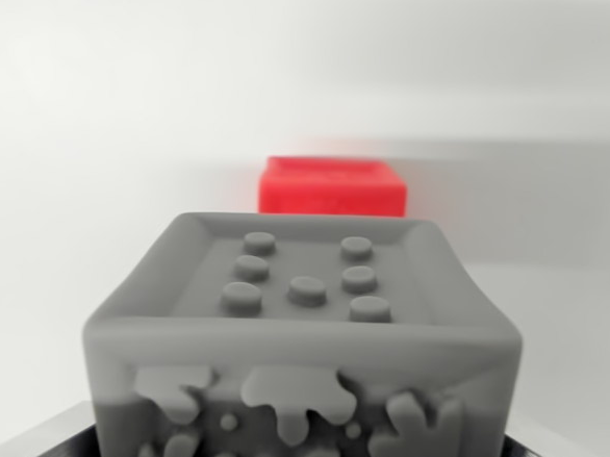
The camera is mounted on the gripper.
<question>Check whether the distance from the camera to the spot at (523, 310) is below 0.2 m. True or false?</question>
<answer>False</answer>
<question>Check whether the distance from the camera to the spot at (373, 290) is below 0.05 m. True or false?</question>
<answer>False</answer>
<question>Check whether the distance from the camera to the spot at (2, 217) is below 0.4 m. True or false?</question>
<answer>True</answer>
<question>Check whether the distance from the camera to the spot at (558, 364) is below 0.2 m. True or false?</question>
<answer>False</answer>
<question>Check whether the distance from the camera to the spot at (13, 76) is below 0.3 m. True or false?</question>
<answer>True</answer>
